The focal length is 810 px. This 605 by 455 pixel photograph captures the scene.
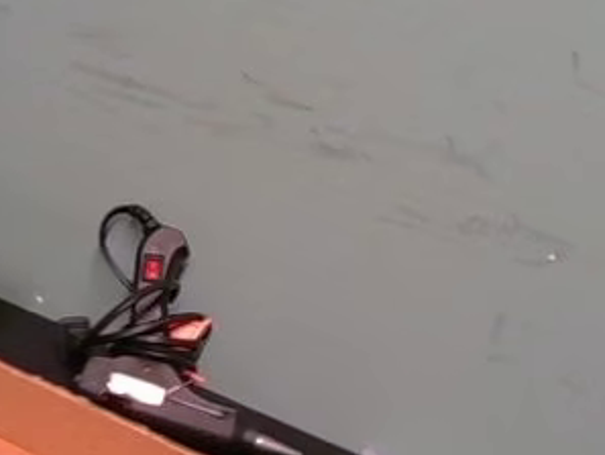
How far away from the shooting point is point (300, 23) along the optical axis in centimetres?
40.4

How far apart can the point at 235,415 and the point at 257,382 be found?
5.1 cm

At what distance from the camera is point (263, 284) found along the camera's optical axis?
445 mm

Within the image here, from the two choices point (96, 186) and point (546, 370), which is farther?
point (96, 186)

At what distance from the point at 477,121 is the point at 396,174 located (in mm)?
46

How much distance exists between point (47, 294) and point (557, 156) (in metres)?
0.301

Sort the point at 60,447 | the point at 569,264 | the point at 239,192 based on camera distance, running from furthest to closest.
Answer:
the point at 239,192, the point at 569,264, the point at 60,447

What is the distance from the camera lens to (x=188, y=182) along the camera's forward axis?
44.0 cm

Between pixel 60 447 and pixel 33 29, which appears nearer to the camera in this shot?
pixel 60 447

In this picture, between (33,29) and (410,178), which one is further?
(33,29)

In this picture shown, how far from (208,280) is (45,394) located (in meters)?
0.123

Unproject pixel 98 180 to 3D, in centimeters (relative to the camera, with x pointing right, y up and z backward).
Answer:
(-11.7, 2.7, -45.4)

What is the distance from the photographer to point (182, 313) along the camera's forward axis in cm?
42.9

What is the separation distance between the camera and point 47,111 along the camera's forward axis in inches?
17.75

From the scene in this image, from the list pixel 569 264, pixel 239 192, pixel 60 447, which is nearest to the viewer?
pixel 60 447

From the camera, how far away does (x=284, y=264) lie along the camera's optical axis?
1.440ft

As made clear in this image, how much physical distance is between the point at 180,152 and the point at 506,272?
18.1 centimetres

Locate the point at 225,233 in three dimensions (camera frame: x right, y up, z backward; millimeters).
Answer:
(-43, -4, -442)

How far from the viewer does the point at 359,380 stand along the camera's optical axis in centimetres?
44.7

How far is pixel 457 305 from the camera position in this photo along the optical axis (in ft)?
1.385

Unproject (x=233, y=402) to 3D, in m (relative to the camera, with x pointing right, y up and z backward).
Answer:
(-0.041, -0.103, -0.465)

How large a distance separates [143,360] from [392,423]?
0.472ft

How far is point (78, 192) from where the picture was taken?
18.08 inches
